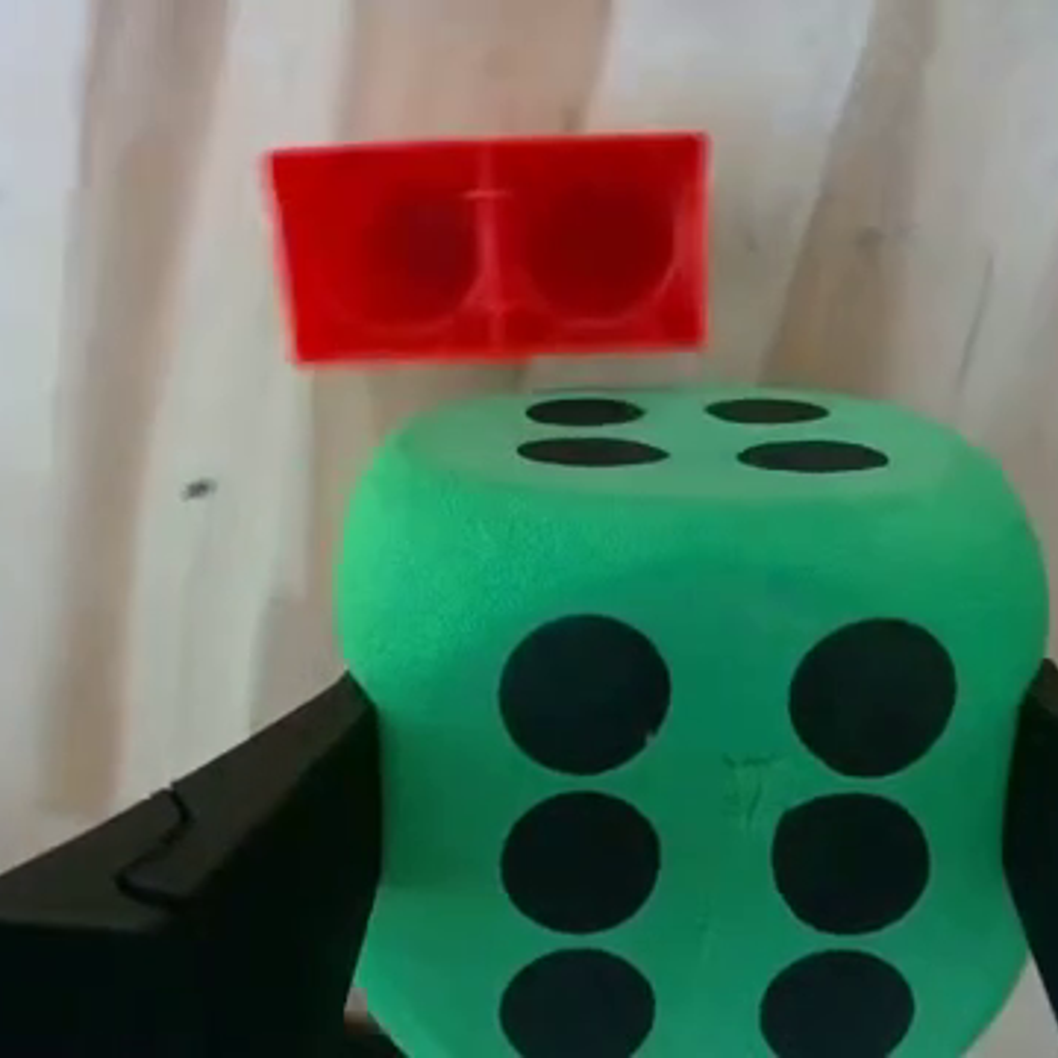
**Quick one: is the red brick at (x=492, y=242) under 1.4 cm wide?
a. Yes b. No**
b. No

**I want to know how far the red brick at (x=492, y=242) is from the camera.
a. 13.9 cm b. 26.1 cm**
a. 13.9 cm

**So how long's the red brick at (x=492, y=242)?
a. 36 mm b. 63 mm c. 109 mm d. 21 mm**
b. 63 mm

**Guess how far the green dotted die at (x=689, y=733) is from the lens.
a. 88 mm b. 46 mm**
a. 88 mm

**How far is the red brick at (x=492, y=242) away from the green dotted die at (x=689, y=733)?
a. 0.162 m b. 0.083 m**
b. 0.083 m

